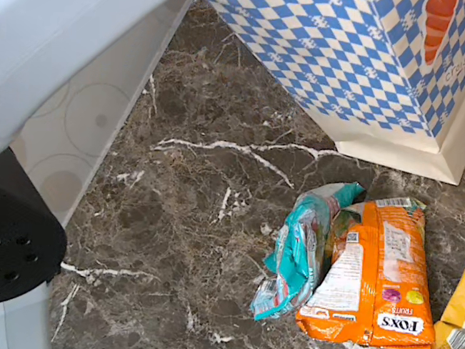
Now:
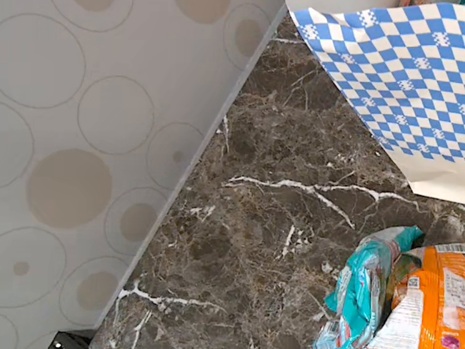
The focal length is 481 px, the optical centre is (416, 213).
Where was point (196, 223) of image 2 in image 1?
[124, 190]
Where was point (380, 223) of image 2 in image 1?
[319, 181]
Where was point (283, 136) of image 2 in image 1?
[215, 95]
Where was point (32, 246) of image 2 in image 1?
out of view
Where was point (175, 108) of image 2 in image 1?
[94, 67]
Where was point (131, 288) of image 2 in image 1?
hidden
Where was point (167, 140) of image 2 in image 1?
[88, 102]
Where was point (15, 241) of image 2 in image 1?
out of view
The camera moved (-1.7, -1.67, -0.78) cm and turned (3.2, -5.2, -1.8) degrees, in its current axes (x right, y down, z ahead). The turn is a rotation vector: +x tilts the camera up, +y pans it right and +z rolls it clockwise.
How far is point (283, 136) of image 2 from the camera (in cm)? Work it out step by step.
Same point in image 1: (215, 95)
Lens distortion: small, but non-square pixels can throw off triangulation
Estimated depth ≈ 69.1 cm
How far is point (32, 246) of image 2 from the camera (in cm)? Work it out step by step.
Same point in image 1: out of view, so can't triangulate
Estimated depth ≈ 63.5 cm
